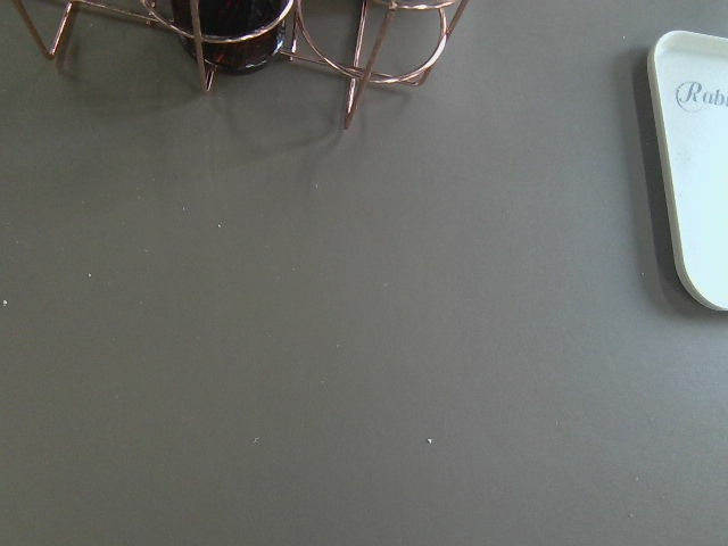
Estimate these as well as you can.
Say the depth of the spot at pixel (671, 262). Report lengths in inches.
14.8 in
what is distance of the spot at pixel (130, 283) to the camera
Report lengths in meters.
0.294 m
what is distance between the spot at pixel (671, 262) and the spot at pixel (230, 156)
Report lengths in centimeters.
31.2 cm
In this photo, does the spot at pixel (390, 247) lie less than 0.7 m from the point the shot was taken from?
Yes
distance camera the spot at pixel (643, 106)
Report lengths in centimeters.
40.3 cm
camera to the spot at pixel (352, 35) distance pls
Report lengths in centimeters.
36.0 cm
